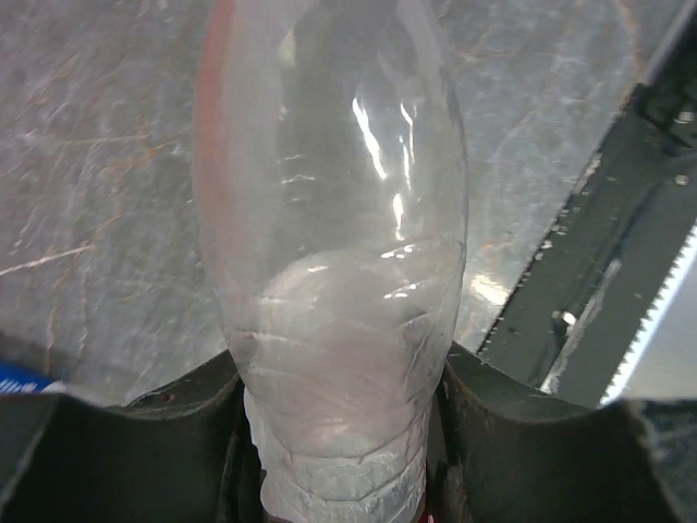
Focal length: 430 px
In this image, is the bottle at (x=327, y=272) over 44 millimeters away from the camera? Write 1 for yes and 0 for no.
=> 1
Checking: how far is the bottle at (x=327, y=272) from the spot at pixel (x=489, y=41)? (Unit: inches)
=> Close to 14.2 inches.
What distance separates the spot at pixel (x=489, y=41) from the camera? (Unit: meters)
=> 0.356 meters from the camera.
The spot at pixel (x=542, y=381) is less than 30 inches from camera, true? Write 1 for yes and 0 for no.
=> 1
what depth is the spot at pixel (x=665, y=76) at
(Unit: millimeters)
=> I'd say 377 millimeters.
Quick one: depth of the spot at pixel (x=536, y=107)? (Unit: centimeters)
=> Maybe 36.0 centimeters.
